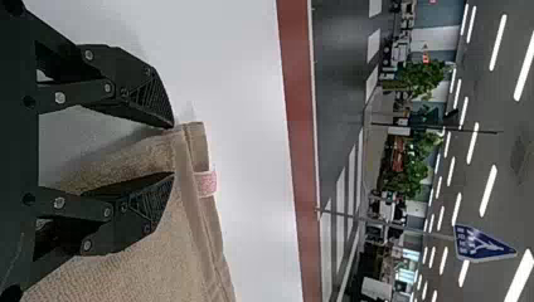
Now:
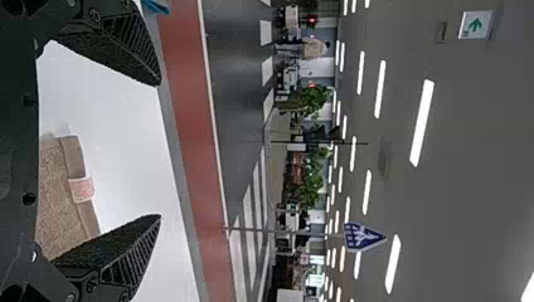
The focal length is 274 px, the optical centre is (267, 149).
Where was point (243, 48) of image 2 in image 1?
[349, 21]
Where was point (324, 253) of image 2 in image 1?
[420, 249]
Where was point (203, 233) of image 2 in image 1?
[295, 211]
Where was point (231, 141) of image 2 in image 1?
[329, 121]
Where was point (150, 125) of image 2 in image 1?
[273, 113]
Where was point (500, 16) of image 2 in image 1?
out of view
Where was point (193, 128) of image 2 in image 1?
[293, 108]
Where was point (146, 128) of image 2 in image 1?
[269, 118]
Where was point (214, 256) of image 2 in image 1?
[304, 234]
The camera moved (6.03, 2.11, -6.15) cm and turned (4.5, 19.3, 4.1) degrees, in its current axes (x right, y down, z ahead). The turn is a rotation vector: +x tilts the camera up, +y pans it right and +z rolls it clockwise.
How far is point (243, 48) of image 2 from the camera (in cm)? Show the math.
Same point in image 1: (349, 21)
Lens distortion: small
With the camera's turn undone = (349, 21) rotated by (-4.5, -19.3, -4.1) degrees = (245, 48)
Parallax in x = 245 - 243 = 2 px, too small to triangulate
Depth ≈ 456.8 cm
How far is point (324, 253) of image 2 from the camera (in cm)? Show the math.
Same point in image 1: (420, 249)
Lens distortion: small
With the camera's turn undone = (420, 249) rotated by (-4.5, -19.3, -4.1) degrees = (324, 253)
Parallax in x = 324 - 324 = 0 px, too small to triangulate
Depth ≈ 1175.9 cm
